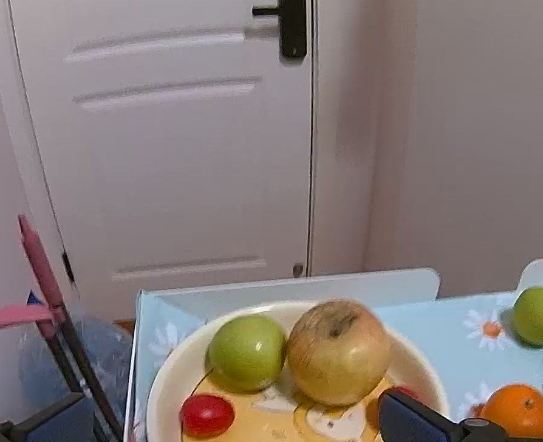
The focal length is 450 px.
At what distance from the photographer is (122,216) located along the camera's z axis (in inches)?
50.03

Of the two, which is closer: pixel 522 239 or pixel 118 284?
pixel 522 239

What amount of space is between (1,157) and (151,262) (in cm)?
56.4

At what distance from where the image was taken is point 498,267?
742 millimetres

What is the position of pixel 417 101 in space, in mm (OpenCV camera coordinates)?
(341, -288, 1004)

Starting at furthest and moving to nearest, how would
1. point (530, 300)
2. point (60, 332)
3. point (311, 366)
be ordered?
point (60, 332) → point (530, 300) → point (311, 366)

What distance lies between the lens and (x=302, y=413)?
0.300 m

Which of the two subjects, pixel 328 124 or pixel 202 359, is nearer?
pixel 202 359

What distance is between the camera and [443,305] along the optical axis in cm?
40.9

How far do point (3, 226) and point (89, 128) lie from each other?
0.343m

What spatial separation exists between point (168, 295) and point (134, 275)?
1.077m

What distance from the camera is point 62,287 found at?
1.329m

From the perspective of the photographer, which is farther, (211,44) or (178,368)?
(211,44)

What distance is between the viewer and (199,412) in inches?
10.71

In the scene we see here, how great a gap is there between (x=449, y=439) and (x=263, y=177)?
47.58 inches

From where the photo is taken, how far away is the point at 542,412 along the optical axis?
0.252 meters

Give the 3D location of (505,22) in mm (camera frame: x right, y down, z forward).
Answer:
(384, -340, 625)

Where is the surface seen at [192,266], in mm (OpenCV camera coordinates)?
(-247, 141, 1401)

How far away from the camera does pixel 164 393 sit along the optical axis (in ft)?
0.931

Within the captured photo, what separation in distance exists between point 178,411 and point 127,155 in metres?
1.006

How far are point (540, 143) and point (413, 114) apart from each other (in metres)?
0.463

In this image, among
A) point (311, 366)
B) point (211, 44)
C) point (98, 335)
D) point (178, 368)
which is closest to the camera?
point (311, 366)

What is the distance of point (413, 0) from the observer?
3.051 feet
